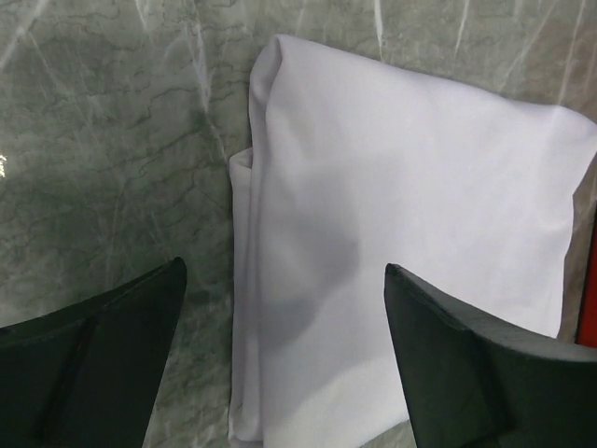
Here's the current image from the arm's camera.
Query: what is distance between the surface at [408, 278] and the surface at [439, 324]
1) 19.8 centimetres
2) 3.5 centimetres
3) 11.1 centimetres
4) 6.2 centimetres
Result: 2) 3.5 centimetres
Query: what is distance between the surface at [21, 259] and the surface at [295, 140]
1) 4.9 centimetres
2) 7.3 centimetres
3) 15.7 centimetres
4) 10.7 centimetres
Result: 4) 10.7 centimetres
Query: what is distance between the surface at [422, 115] and the surface at [127, 88]
1) 13.8 centimetres
2) 8.0 centimetres
3) 4.6 centimetres
4) 2.6 centimetres
Result: 1) 13.8 centimetres
Query: What's the distance to the surface at [422, 115] from the camera position?
1) 18.8 centimetres
2) 30.0 centimetres
Result: 1) 18.8 centimetres
